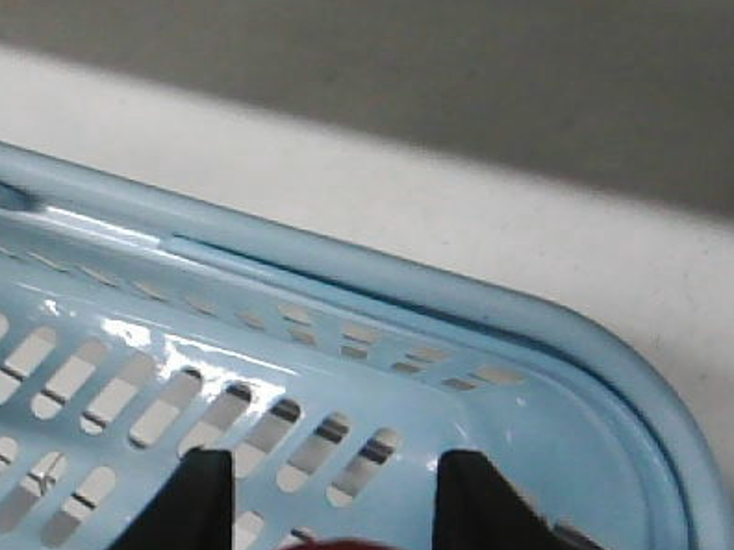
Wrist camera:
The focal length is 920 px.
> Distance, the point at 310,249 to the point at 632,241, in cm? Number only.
22.6
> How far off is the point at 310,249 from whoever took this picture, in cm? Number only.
16.8
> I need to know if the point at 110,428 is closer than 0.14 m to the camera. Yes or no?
No.
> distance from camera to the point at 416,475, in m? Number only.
0.296
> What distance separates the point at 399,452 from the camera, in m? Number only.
0.307
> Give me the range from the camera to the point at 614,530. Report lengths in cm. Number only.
16.6
